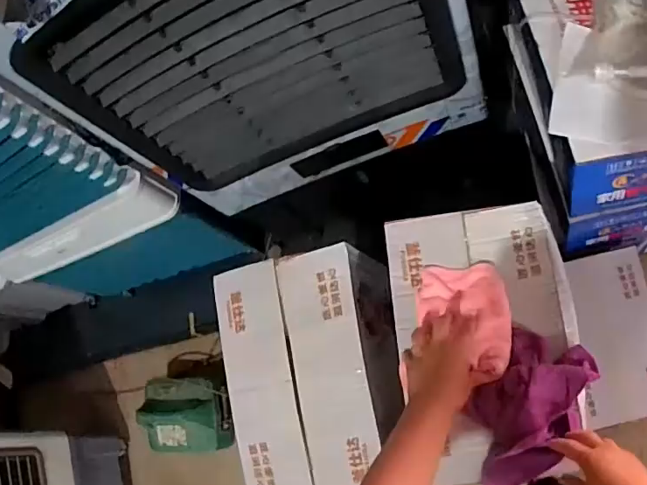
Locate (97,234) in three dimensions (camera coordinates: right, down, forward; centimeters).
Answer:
(-50.1, -3.0, 111.2)

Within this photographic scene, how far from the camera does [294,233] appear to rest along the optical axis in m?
1.498

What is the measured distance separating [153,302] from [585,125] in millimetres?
1359

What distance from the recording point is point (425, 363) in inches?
22.44

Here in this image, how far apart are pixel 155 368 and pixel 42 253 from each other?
0.652 meters

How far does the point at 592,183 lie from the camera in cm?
72.1

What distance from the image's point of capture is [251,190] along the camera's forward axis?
1081 millimetres

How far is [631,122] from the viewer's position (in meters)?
0.626

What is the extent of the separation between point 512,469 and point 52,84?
785 millimetres

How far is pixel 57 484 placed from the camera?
1.257 metres

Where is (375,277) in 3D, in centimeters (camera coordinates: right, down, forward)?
(8.1, 5.5, 84.2)

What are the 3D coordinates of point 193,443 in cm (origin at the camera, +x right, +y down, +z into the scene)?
(-39.4, 54.9, 143.4)

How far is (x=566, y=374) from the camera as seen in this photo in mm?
581

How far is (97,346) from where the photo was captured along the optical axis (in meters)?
1.821

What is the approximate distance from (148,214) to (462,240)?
2.233ft

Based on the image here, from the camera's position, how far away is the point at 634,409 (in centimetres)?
82.9
